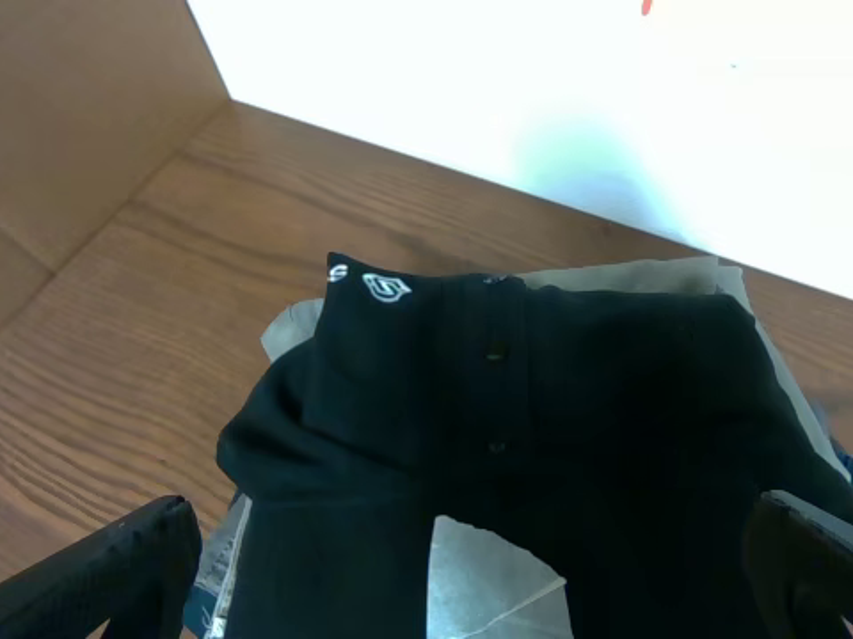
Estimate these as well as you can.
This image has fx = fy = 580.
To be level with the gathered black fabric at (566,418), the gripper must still advance 11.8cm.
Looking down the gripper's axis, the fingertips are behind the small white logo at (388,286) by 17.4cm.
Horizontally, the gathered black fabric is offset from the gripper to the right.
To be in line with the small white logo at (388,286), the fingertips should slide 3.9cm left.
